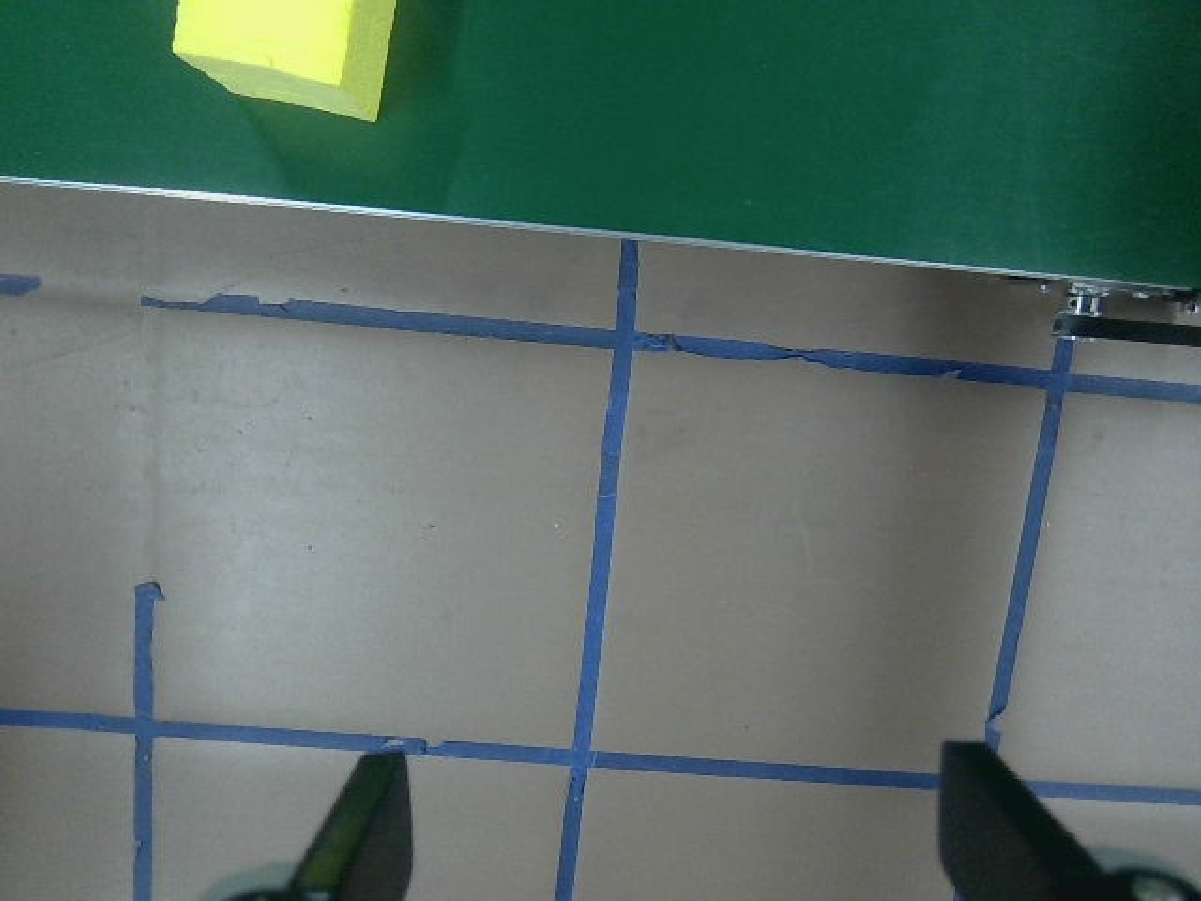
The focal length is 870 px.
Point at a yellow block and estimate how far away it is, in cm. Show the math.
Pixel: (289, 51)
Edges: (177, 27), (386, 61)
Size in the image = sqrt((386 - 177)^2 + (61 - 27)^2) = 212 px
Actual size: about 7.7 cm
Depth = focal length * actual size / size in the image = 870 * 7.7 / 212 = 31.6 cm
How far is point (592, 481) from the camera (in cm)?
47.4
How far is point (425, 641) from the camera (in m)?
0.486
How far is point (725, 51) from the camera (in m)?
0.375
